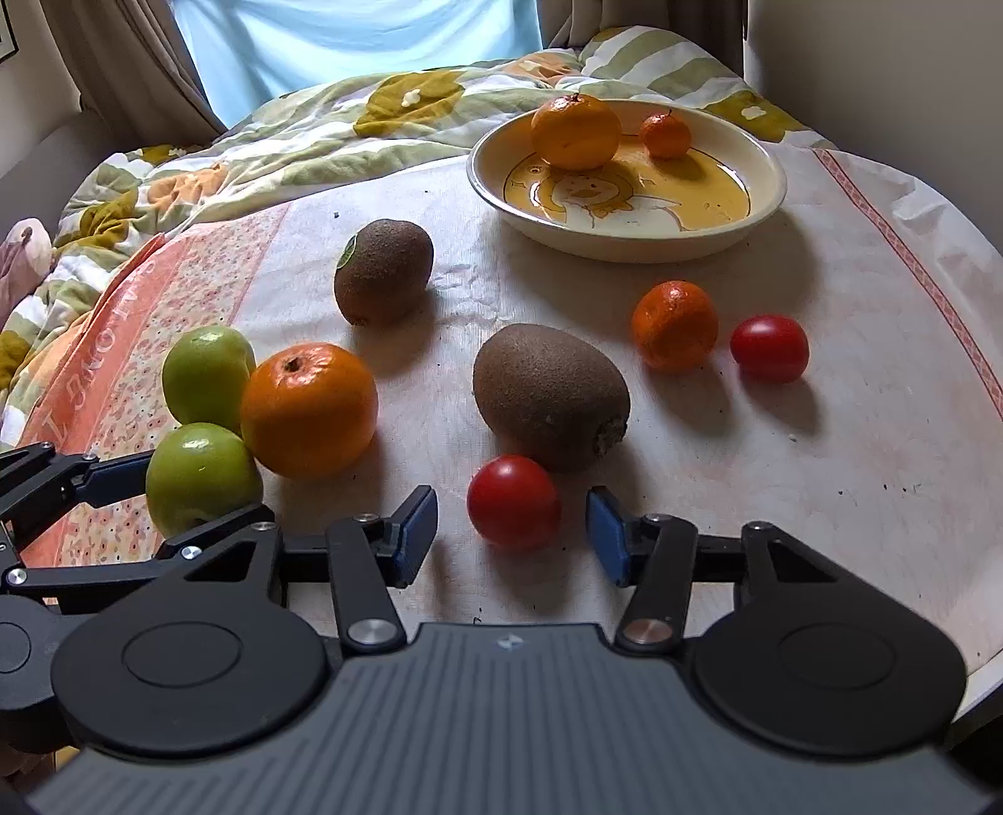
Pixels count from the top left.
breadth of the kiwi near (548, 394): 45 millimetres
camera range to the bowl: 256 millimetres
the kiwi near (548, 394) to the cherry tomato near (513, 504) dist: 43 millimetres
